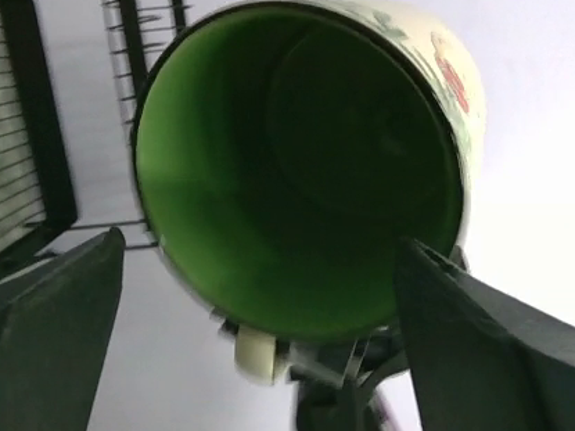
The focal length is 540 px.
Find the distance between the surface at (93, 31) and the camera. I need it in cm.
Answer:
The surface at (93, 31) is at a depth of 74.0 cm.
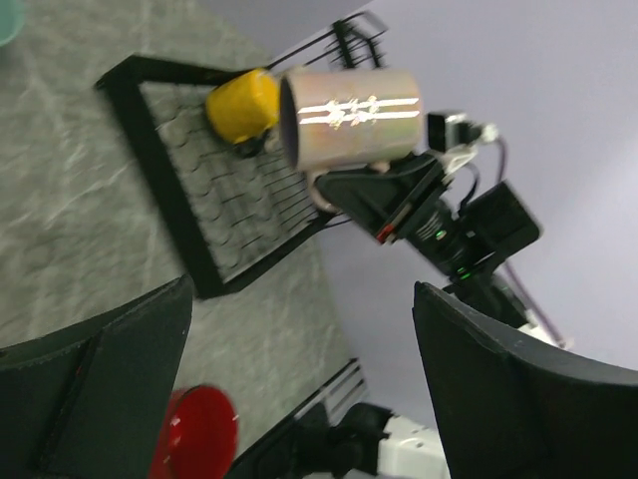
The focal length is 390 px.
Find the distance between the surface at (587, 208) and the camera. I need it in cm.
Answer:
The surface at (587, 208) is at a depth of 65.9 cm.
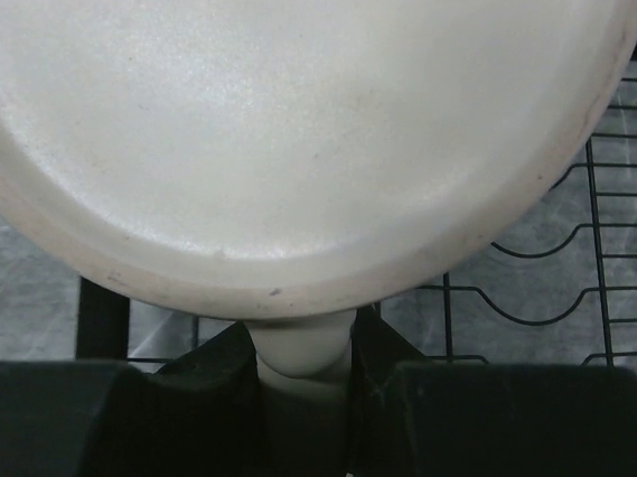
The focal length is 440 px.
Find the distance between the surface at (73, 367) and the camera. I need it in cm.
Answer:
The surface at (73, 367) is at a depth of 3.6 cm.
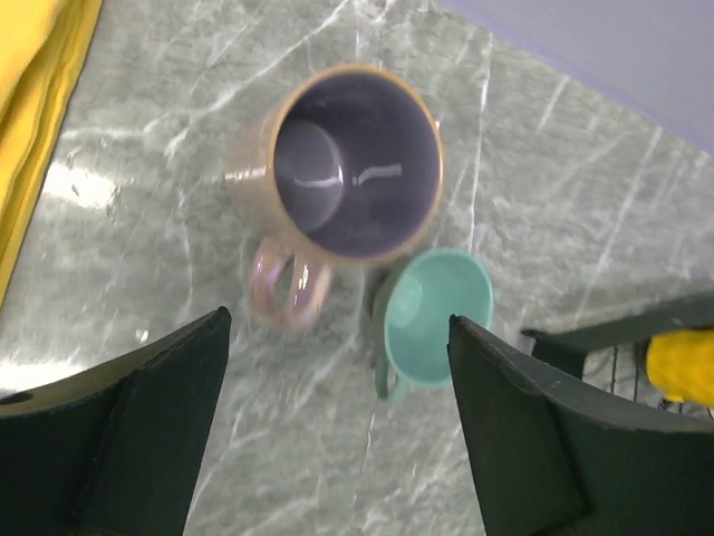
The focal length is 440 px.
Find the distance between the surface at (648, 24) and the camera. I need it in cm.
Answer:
The surface at (648, 24) is at a depth of 39.6 cm.
